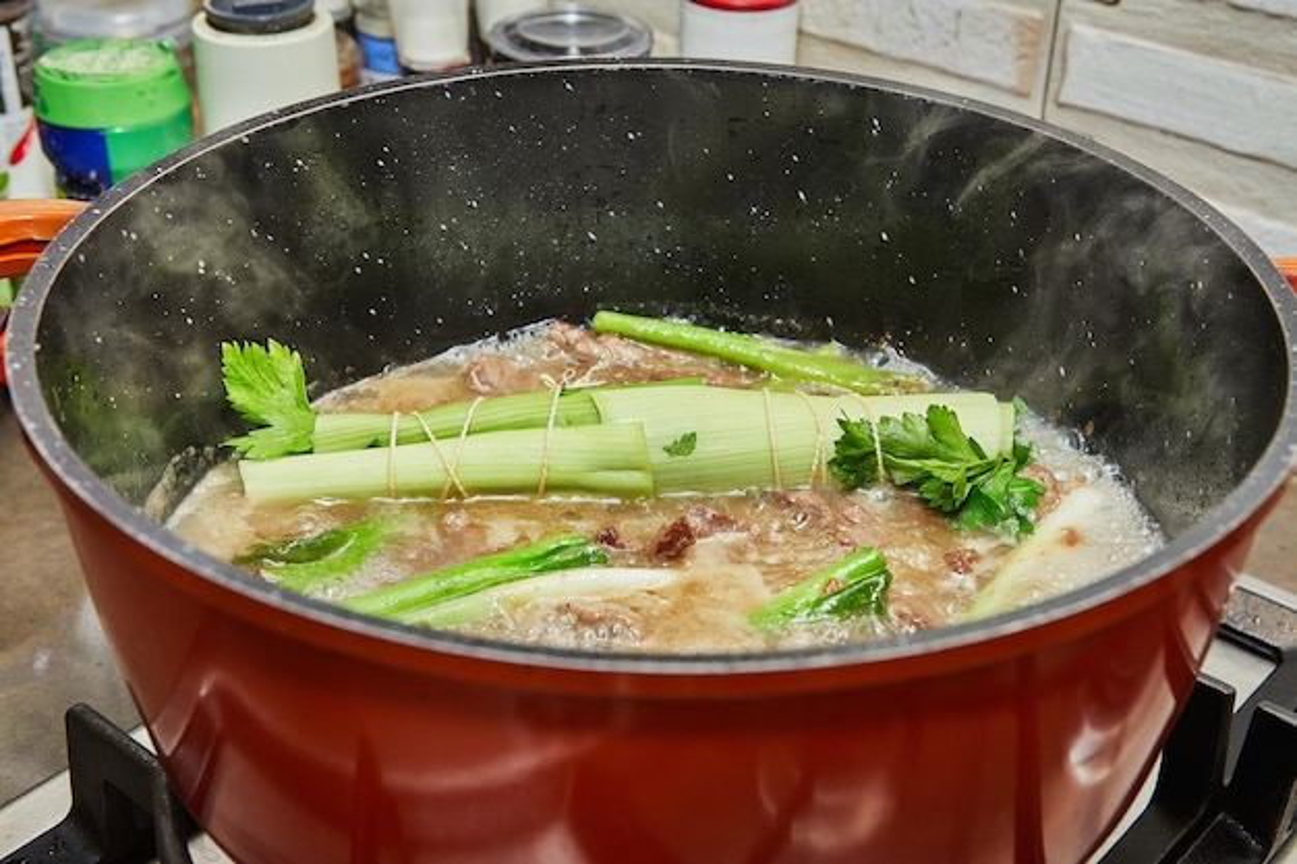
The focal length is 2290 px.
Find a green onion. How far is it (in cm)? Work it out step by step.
Pixel: (757, 353)
Edge pixels: (591, 320), (927, 386)
Size in pixels = √((927 − 591)² + (386 − 320)²) = 342 px
Physical size ≈ 9.1 cm
Distance = focal length × physical size ÷ size in pixels = 2290 × 9.1 ÷ 342 = 60.9 cm
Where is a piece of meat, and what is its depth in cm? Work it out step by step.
Pixel: (690, 531)
Edge pixels: (653, 548), (732, 516)
Size in pixels = √((732 − 653)² + (548 − 516)²) = 85 px
Physical size ≈ 2.0 cm
Distance = focal length × physical size ÷ size in pixels = 2290 × 2.0 ÷ 85 = 53.9 cm
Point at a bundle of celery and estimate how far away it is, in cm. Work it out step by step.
Pixel: (632, 438)
Edge pixels: (241, 438), (1024, 450)
Size in pixels = √((1024 − 241)² + (450 − 438)²) = 783 px
Physical size ≈ 19.1 cm
Distance = focal length × physical size ÷ size in pixels = 2290 × 19.1 ÷ 783 = 55.9 cm
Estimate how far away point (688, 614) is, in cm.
51.5
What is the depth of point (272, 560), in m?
0.531
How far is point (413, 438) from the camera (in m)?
0.561
